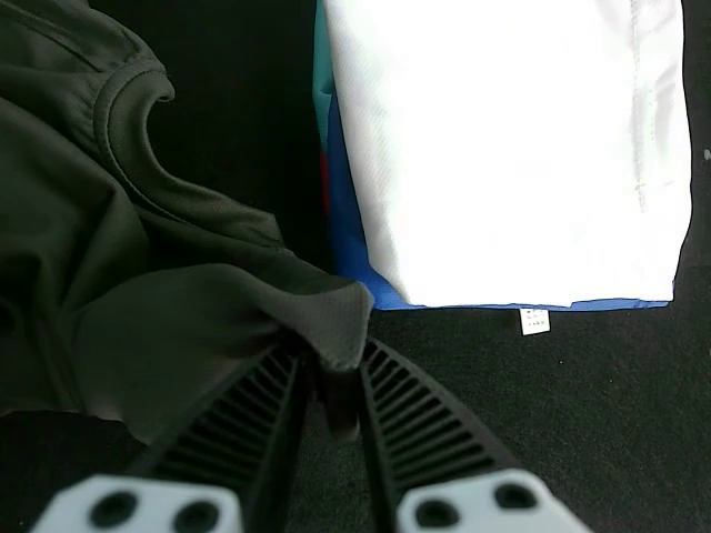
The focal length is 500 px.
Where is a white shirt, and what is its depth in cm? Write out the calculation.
Pixel: (499, 144)
Edges: (328, 155), (691, 155)
Span in pixels = 691 - 328 = 363 px
Physical span ≈ 15.8 cm
Distance from the camera = focal length × physical span / span in pixels = 500 × 15.8 / 363 = 21.8 cm
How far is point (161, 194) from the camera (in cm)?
21.5
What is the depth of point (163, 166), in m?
0.253
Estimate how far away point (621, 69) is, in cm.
22.2
